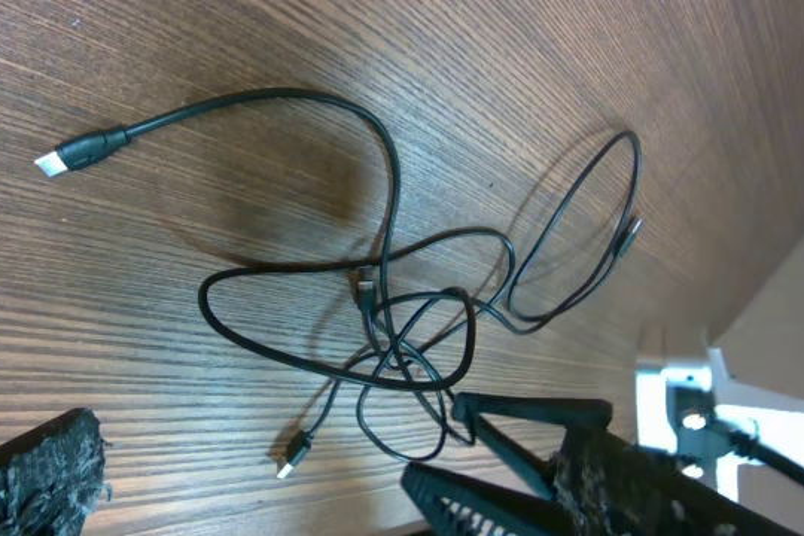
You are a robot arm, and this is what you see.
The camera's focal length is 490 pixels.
Is it a move to the right to line the TCP up with the knot at (411, 335)? (Y/N)

Y.

How far ahead along the tool axis is the knot at (411, 335) from the TCP?

7.2 inches.

